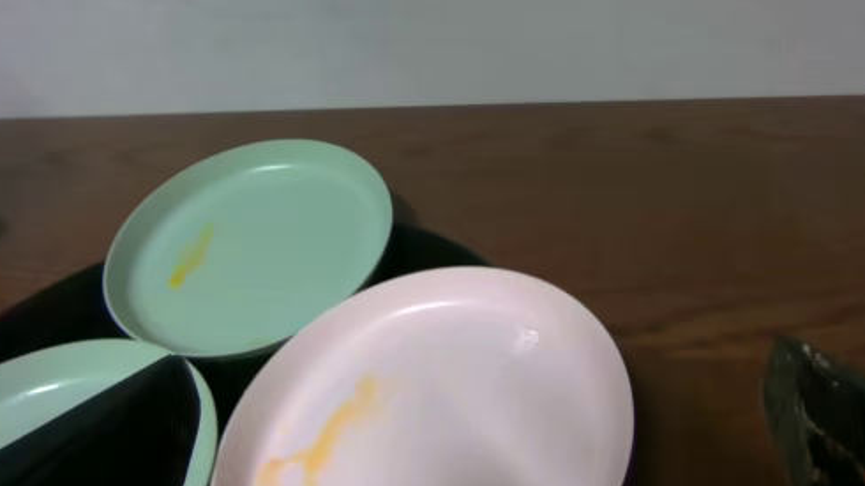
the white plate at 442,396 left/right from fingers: Left: 11 mm
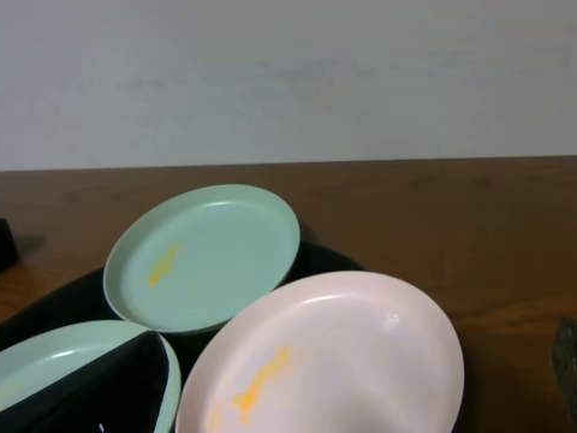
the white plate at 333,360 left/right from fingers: Left: 11 mm
